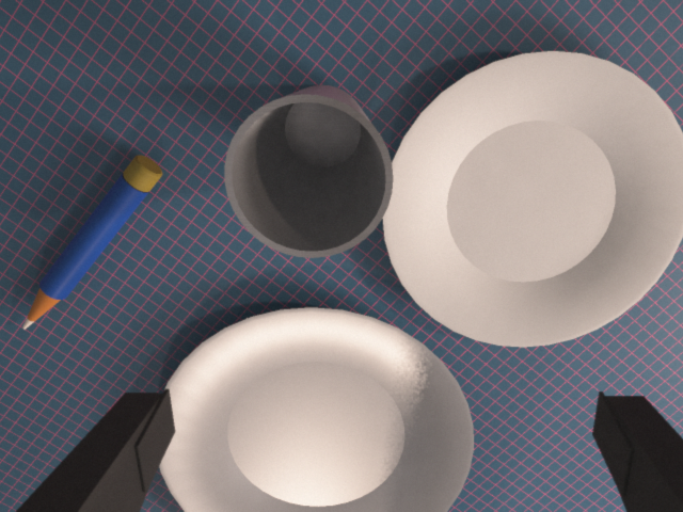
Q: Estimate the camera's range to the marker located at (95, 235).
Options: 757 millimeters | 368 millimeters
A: 368 millimeters
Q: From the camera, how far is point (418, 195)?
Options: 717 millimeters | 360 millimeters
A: 360 millimeters
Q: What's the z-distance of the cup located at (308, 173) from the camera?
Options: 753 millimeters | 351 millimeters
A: 351 millimeters
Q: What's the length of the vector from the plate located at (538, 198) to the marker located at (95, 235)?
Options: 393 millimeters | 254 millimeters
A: 254 millimeters
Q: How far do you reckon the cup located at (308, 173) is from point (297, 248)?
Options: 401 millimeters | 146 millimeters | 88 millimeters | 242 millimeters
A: 88 millimeters
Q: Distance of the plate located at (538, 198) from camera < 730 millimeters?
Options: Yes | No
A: Yes
